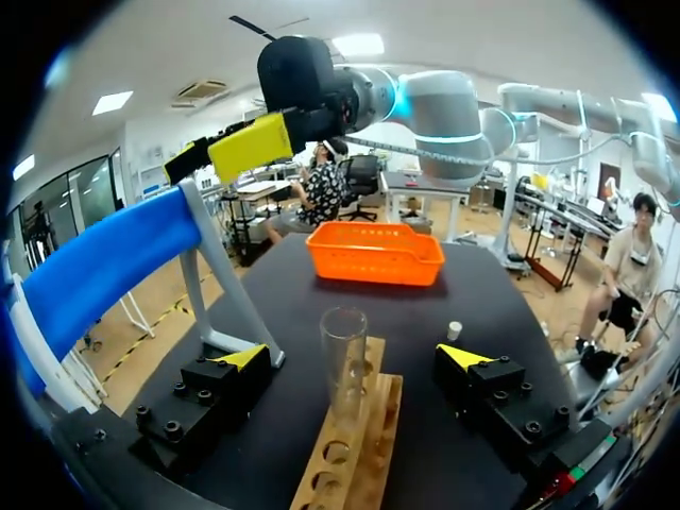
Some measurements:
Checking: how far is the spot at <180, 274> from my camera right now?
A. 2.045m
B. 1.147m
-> A
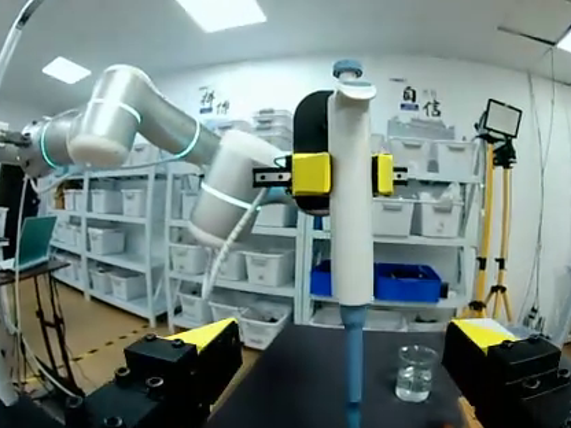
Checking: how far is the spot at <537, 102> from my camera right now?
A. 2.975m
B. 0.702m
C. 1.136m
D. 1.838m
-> D
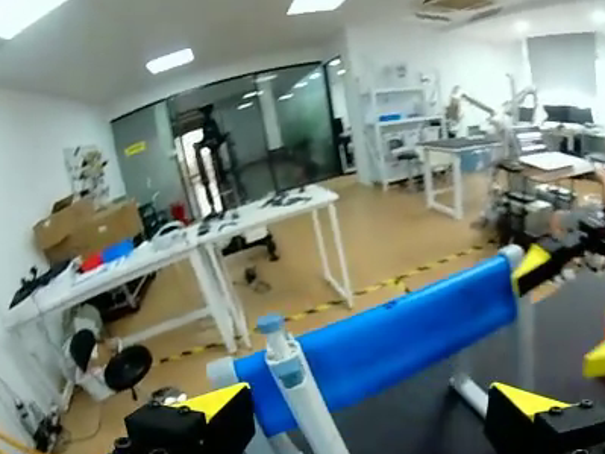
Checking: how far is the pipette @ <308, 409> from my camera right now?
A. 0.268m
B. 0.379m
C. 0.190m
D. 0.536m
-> C
